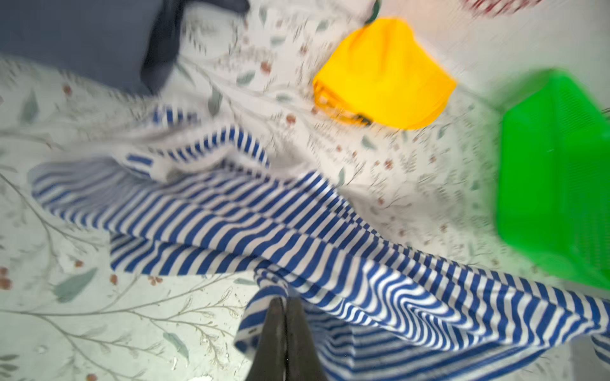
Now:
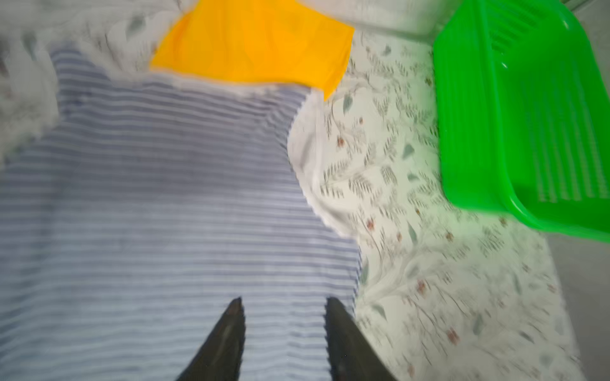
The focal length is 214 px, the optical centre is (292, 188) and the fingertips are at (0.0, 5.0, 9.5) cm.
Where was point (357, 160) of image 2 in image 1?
[441, 177]
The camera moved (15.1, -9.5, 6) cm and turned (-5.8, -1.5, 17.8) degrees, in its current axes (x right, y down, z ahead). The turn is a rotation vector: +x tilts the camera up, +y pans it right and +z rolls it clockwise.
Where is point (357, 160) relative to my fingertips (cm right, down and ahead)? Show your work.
Same point in image 1: (441, 177)
Lens distortion: small
With the camera's turn undone = (441, 177) rotated by (5.8, 1.5, -17.8) degrees = (438, 107)
Shift in x = 438 - 357 = 81 px
Pixels from centre = 438 - 292 = 146 px
Depth = (focal length * move right - pixels from centre * move ahead) / shift = (214 * 15.1 - 146 * 6) / 81 = (3231.4 - 876) / 81 = 2355.4 / 81 = 29.1 cm
Right of the camera ≈ 8.9 cm
Down from the camera ≈ -3.6 cm
Offset = (right, down, depth) - fingertips = (8.9, -3.6, 29.1) - (0.0, 5.0, 9.5) = (8.9, -8.6, 19.6) cm
If I closed now, would that point be between the fingertips? no
